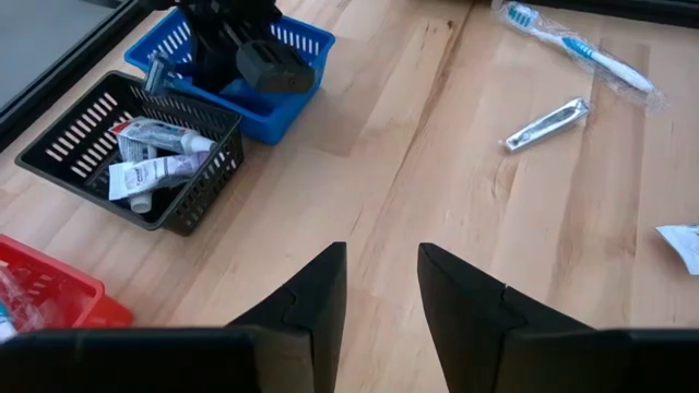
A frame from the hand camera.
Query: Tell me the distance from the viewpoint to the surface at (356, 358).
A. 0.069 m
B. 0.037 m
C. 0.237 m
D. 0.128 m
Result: C.
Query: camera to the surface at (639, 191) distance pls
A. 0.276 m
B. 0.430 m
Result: A.
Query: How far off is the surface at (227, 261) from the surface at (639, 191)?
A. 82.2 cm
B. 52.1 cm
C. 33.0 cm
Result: C.
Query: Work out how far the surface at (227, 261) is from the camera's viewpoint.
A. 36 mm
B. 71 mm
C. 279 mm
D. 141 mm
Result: C.
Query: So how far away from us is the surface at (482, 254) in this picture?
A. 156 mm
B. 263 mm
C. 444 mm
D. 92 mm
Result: B.
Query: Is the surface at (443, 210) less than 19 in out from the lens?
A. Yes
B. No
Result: A.
